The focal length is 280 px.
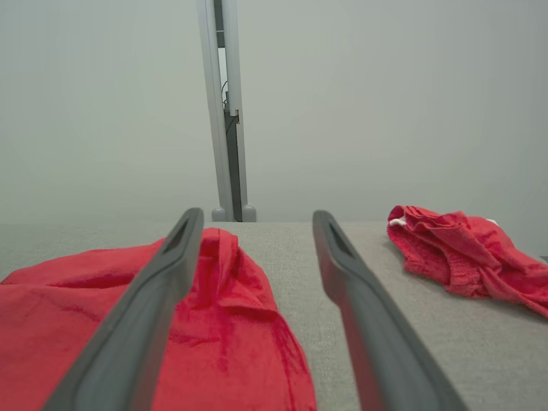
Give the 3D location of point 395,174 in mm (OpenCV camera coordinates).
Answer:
(324, -82, 757)

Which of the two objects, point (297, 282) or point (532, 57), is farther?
point (532, 57)

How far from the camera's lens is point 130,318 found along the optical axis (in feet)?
0.188

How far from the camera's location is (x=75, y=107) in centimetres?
69.4

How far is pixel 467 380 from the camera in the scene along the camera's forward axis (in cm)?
19.2

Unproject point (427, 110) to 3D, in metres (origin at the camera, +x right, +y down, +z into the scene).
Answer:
(0.367, -0.228, 0.689)

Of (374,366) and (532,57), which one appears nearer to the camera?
(374,366)

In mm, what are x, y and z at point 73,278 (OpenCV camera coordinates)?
(-174, 63, 227)

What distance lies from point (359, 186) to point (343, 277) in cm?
73.1

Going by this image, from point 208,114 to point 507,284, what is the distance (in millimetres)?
658

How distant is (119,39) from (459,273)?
2.577 feet

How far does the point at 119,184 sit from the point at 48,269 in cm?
58.8

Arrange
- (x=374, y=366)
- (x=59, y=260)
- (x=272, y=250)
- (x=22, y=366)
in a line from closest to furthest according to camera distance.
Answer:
1. (x=374, y=366)
2. (x=22, y=366)
3. (x=59, y=260)
4. (x=272, y=250)

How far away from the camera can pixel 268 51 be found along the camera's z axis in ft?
2.130

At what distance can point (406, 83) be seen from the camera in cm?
66.7

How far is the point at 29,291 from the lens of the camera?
0.204 m

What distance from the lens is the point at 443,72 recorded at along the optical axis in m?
0.656

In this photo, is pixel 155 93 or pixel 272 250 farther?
pixel 155 93

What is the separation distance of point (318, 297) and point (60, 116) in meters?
0.808

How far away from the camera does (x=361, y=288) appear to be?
0.073 meters

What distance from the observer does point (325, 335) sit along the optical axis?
0.746ft

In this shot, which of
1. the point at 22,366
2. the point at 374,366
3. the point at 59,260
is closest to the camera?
the point at 374,366

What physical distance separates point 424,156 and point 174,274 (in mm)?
794
